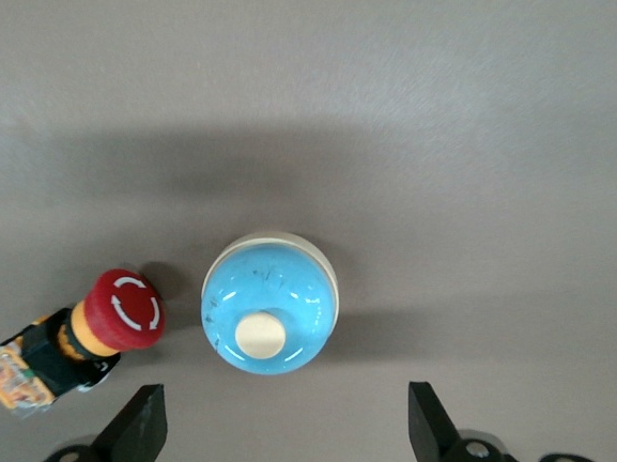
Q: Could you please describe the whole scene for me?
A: A shiny light-blue dome with a cream button on top and a cream rim sits on a plain grey surface. To its left lies a red push button with white curved arrows, attached to a black and orange body. Two black gripper fingers reach in from the bottom edge of the view.
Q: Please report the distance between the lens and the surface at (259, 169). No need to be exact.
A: 19cm
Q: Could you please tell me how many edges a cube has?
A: A cube has twelve edges.
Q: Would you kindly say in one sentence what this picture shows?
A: The picture shows a light-blue domed object like a call bell and a red push button with white arrows on a grey surface, with black gripper fingers at the bottom.
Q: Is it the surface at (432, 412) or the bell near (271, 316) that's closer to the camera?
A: the surface at (432, 412)
